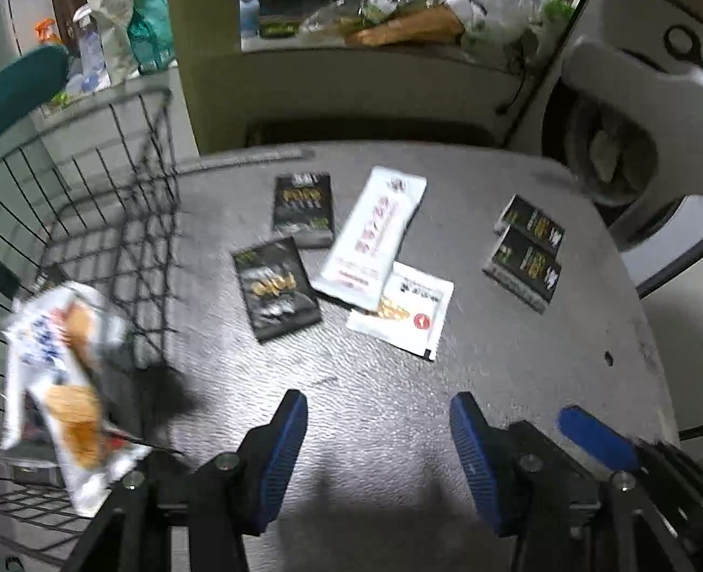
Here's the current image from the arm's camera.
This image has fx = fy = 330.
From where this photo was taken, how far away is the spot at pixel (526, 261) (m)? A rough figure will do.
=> Looks like 0.24m.
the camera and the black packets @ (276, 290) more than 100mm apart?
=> Yes
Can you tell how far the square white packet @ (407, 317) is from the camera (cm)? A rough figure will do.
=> Estimated at 23cm.
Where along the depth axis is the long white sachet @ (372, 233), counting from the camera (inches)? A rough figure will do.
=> The depth is 10in.
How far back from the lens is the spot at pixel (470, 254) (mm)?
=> Roughly 266mm from the viewpoint.
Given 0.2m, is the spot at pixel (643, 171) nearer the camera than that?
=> No
